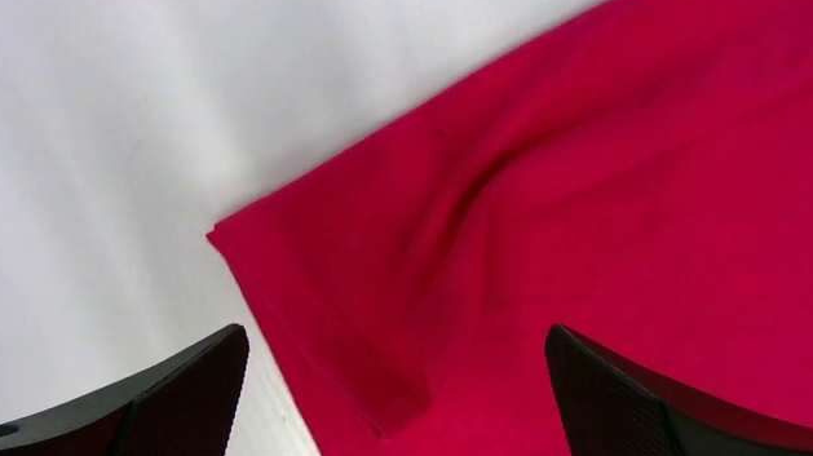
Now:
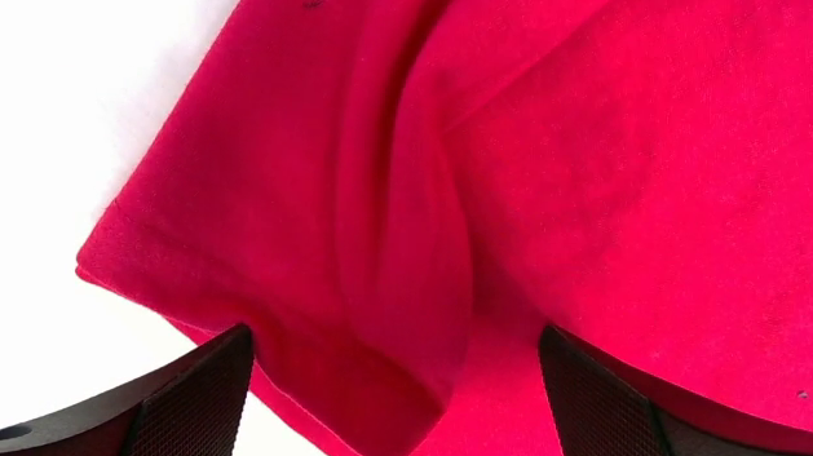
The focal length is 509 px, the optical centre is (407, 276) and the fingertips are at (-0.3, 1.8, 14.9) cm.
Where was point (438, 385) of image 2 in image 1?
[433, 387]
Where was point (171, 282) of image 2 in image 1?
[266, 269]
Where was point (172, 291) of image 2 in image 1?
[264, 276]
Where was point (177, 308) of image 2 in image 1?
[263, 288]
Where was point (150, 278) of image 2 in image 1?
[253, 261]
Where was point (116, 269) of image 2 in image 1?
[232, 247]
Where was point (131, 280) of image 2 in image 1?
[239, 258]
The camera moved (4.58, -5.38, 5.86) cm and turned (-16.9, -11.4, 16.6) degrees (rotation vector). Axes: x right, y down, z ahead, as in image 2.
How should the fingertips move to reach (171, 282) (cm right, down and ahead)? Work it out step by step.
Same point in image 1: (266, 269)
Lens distortion: small
Corrected for the turn = (266, 269) rotated by (16.9, 11.4, -16.6) degrees = (349, 146)
Disparity in x = 349 − 171 = 178 px
Pixels from centre = 349 − 407 = -58 px
Depth = (focal length × move right − pixels from centre × move ahead) ÷ disparity = (509 × 4.58 − (-58) × 5.86) ÷ 178 = (2331.22 − (-339.88)) ÷ 178 = 2671.1 ÷ 178 = 15.0 cm
Right of the camera = (x − centre x) × depth ÷ focal length = (171 − 407) × 15.0 ÷ 509 = -7.0 cm
Down from the camera = (y − centre y) × depth ÷ focal length = (282 − 276) × 15.0 ÷ 509 = 0.2 cm
From the fingertips = (right, down, depth) − fingertips = (-7.0, 0.2, 15.0) − (-0.3, 1.8, 14.9) = (-6.7, -1.6, 0.1) cm
Is that point where the fingertips would close? no
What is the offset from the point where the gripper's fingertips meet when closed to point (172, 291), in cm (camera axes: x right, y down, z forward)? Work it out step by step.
Same point in image 1: (264, 276)
Lens distortion: small
Corrected for the turn = (264, 276) rotated by (16.9, 11.4, -16.6) degrees = (349, 153)
Disparity in x = 349 − 172 = 177 px
Pixels from centre = 349 − 407 = -58 px
Depth = (focal length × move right − pixels from centre × move ahead) ÷ disparity = (509 × 4.58 − (-58) × 5.86) ÷ 177 = (2331.22 − (-339.88)) ÷ 177 = 2671.1 ÷ 177 = 15.1 cm
Right of the camera = (x − centre x) × depth ÷ focal length = (172 − 407) × 15.1 ÷ 509 = -7.0 cm
Down from the camera = (y − centre y) × depth ÷ focal length = (291 − 276) × 15.1 ÷ 509 = 0.4 cm
From the fingertips = (right, down, depth) − fingertips = (-7.0, 0.4, 15.1) − (-0.3, 1.8, 14.9) = (-6.7, -1.4, 0.2) cm
Is that point where the fingertips would close? no
